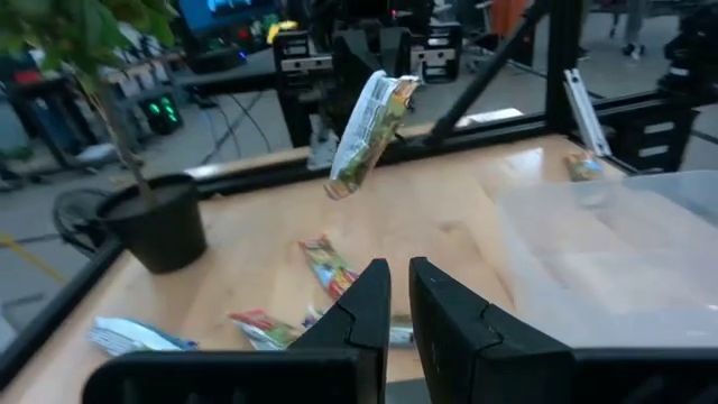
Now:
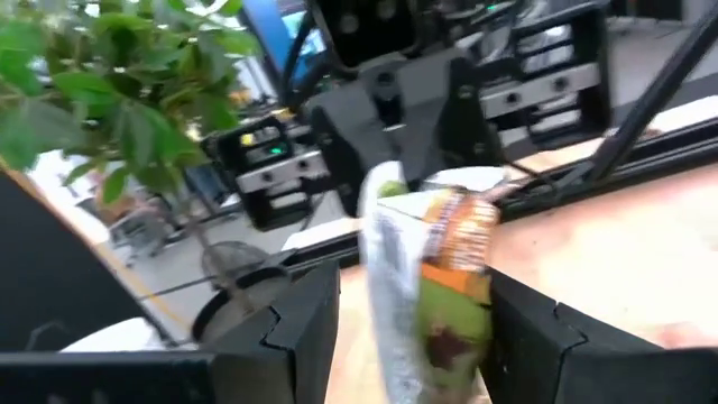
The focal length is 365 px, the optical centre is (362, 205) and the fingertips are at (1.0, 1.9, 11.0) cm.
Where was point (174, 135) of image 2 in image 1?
[115, 28]
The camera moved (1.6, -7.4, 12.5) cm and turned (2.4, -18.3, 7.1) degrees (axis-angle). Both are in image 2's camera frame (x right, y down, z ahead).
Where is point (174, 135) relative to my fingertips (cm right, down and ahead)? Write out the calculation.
Same point in image 1: (115, 28)
Lens distortion: small
Corrected for the turn = (115, 28) rotated by (-2.4, 18.3, -7.1) degrees = (246, 91)
Disparity in x = 246 − 174 = 72 px
Pixels from centre = 246 − 362 = -116 px
Depth = (focal length × move right − pixels from centre × move ahead) ÷ disparity = (365 × 1.6 − (-116) × 12.5) ÷ 72 = (584 − (-1450)) ÷ 72 = 2034 ÷ 72 = 28.2 cm
Right of the camera = (x − centre x) × depth ÷ focal length = (174 − 362) × 28.2 ÷ 365 = -14.5 cm
Down from the camera = (y − centre y) × depth ÷ focal length = (135 − 205) × 28.2 ÷ 365 = -5.4 cm
From the fingertips = (right, down, depth) − fingertips = (-14.5, -5.4, 28.2) − (1.0, 1.9, 11.0) = (-15.5, -7.3, 17.2) cm
Between the fingers? no
